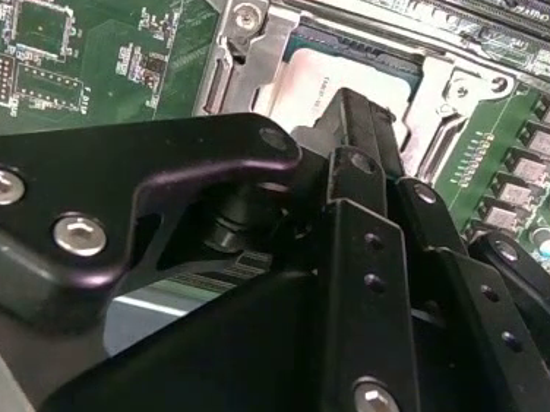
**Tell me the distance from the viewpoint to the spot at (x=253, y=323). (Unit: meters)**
0.078m

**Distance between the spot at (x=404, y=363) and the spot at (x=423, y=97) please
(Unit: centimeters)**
12.2cm

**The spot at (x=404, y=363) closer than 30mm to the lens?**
Nope

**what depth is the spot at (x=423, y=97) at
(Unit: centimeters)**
17.6cm

